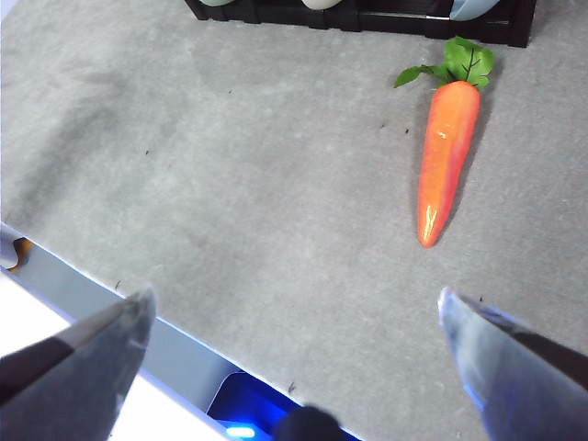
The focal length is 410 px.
Question: How far ahead, along the approach direction, is the carrot at x=462, y=73 from the gripper fingers? Measure in mm.
Answer: 261 millimeters.

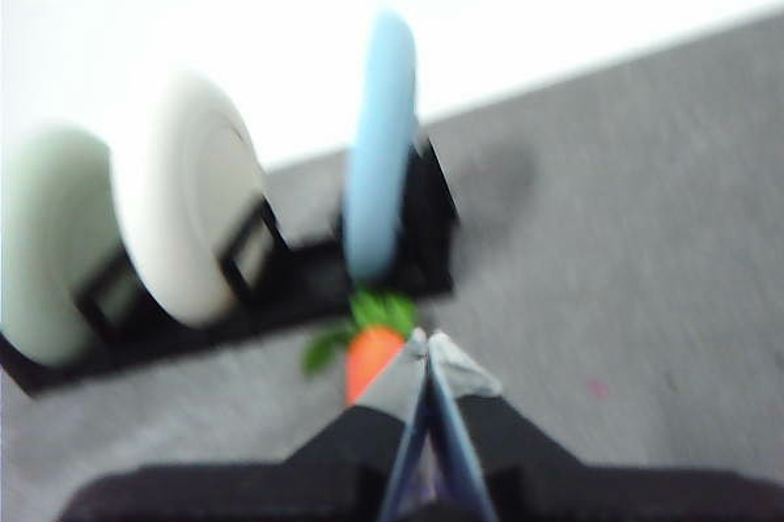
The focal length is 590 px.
Question: How far ahead, along the approach direction, is the white plate at x=187, y=175 from the gripper fingers? Measure in mm.
Answer: 277 millimeters.

